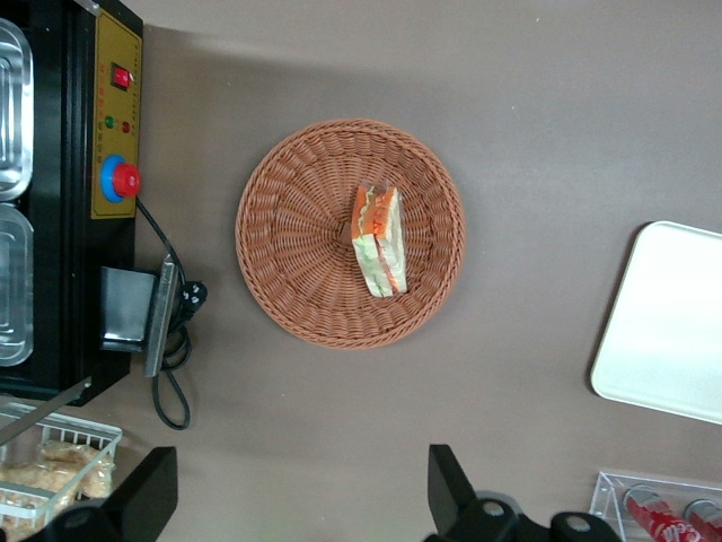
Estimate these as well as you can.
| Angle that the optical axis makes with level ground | 82° |
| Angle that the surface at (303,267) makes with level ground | 3° |
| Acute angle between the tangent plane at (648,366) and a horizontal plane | 1° |
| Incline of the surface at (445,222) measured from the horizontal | 57° |
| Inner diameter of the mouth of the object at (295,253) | 27.5 cm |
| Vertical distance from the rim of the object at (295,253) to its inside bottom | 4.2 cm |
